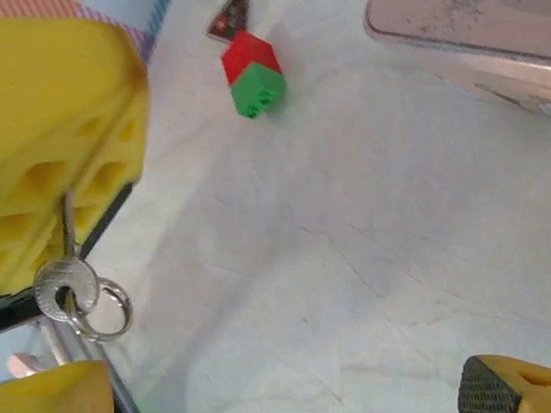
The distance from the camera to the key near (65, 286) is 11.7 cm.
The Euclidean distance from the spot at (227, 262) to the key near (65, 286) measures 30.0 cm.
The spot at (437, 175) sits 28.6 cm from the camera.
The camera is separated from the spot at (188, 86) by 51.6 cm.
